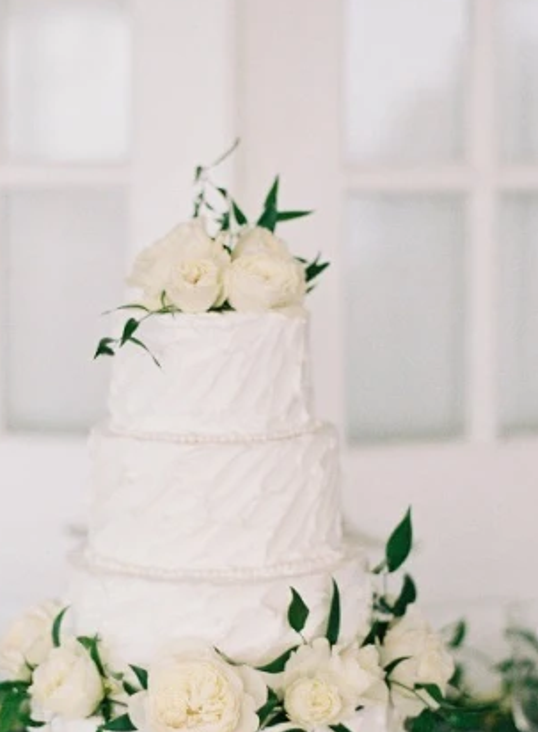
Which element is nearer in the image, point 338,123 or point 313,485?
point 313,485

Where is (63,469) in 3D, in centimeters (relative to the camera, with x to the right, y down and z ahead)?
(-32, 16, 263)

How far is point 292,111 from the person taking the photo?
2.57m

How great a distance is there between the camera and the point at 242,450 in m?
1.58

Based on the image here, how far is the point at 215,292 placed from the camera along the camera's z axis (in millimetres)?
1611

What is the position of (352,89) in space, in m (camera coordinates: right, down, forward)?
(0.13, -0.44, 2.71)

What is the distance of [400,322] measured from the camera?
9.04 ft

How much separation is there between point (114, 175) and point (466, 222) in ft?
1.88

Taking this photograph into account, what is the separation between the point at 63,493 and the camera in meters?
2.64

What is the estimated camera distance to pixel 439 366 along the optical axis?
277 centimetres

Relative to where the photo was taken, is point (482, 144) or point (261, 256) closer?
point (261, 256)

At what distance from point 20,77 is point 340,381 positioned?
71 centimetres

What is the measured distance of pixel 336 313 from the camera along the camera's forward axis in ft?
8.69

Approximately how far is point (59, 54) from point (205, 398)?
125 centimetres

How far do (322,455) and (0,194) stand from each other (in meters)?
1.18

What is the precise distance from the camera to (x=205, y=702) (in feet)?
4.77

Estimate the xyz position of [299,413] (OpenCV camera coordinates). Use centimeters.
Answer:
(3, 5, 165)

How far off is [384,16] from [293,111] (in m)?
0.27

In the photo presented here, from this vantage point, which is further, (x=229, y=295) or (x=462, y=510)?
(x=462, y=510)

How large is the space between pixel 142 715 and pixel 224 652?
0.32 ft

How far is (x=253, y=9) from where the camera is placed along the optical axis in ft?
8.33
